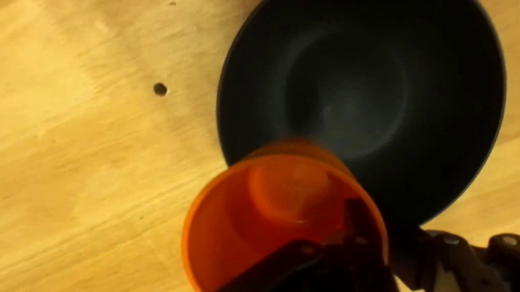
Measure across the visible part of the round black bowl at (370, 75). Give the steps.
Physical size ≈ 16.9 cm
Edge pixels: (217, 112), (502, 112)
Size in pixels = 502 − 217 = 285 px
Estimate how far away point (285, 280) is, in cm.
10.6
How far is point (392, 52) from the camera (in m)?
0.266
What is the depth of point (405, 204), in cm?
27.0
